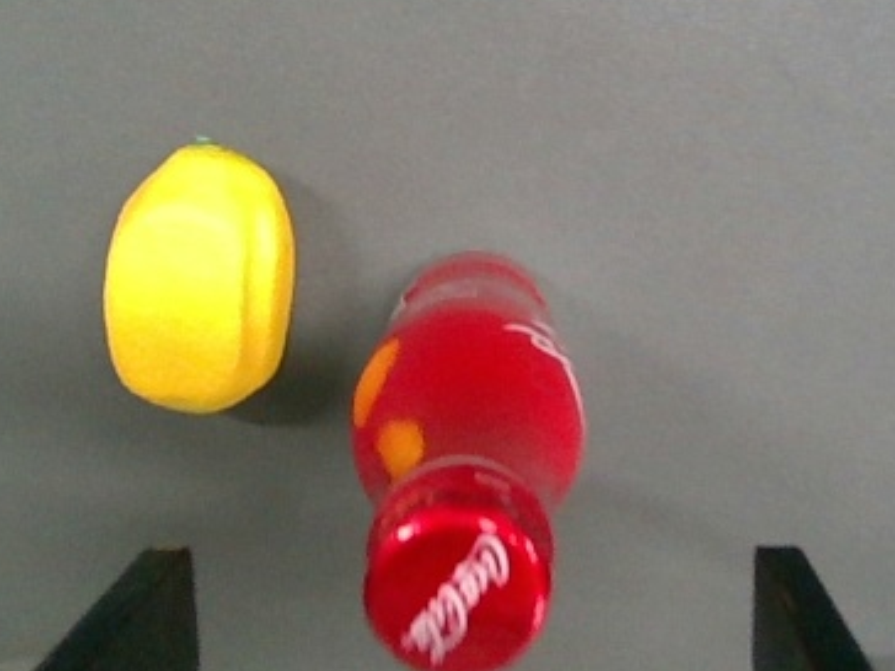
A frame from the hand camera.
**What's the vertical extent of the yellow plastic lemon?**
I'd say 1.9 in.

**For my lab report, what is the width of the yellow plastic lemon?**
Best guess: 2.0 in.

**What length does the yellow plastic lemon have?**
Maybe 3.0 in.

